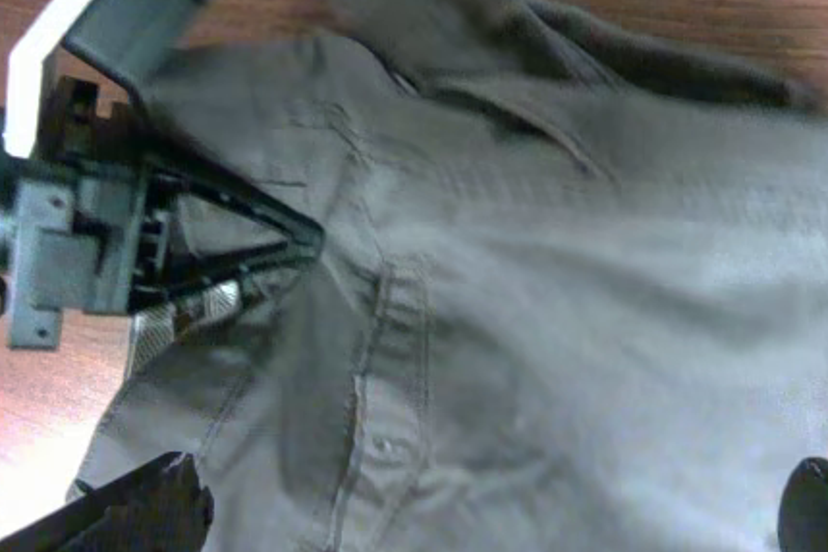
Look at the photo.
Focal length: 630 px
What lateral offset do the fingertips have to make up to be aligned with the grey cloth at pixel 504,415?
0.004 m to the right
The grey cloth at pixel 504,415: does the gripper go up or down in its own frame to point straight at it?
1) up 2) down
2
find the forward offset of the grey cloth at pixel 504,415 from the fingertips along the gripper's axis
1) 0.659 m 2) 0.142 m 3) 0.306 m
2
